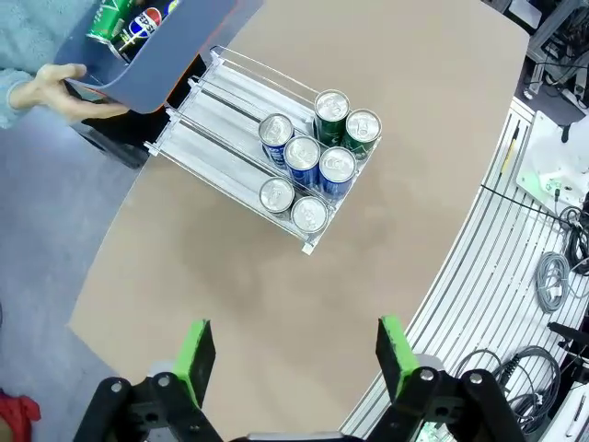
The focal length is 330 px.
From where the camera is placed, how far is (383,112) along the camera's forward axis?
0.60 meters

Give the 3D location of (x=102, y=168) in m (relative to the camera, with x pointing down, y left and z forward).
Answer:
(-0.297, 1.050, 1.571)

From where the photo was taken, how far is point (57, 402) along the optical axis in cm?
142.7

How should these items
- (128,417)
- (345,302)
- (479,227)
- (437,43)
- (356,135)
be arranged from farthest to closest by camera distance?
(479,227)
(437,43)
(345,302)
(356,135)
(128,417)

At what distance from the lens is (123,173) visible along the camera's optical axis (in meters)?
1.56

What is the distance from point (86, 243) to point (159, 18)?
1542 mm

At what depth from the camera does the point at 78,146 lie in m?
1.60

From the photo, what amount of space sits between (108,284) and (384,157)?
604 millimetres

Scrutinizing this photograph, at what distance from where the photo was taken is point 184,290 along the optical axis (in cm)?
59.1

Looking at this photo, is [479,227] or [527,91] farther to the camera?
[527,91]

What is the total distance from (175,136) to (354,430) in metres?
0.76

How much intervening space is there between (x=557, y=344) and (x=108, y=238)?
1129 millimetres

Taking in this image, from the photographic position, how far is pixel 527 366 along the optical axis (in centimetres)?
64.7

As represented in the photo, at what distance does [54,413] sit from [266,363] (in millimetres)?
1930

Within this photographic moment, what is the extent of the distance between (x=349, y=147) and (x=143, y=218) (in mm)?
415

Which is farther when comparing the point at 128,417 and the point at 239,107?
the point at 239,107

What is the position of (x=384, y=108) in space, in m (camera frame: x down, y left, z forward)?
(-0.224, -0.170, 0.602)

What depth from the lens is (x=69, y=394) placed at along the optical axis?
1.43 m

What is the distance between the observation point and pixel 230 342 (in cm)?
57.8

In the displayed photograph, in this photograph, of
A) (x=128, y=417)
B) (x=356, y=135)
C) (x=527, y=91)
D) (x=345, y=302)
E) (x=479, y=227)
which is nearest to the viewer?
(x=128, y=417)

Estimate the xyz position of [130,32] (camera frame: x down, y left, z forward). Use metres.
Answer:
(-0.264, 0.230, 0.364)

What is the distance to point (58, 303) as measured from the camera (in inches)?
58.77
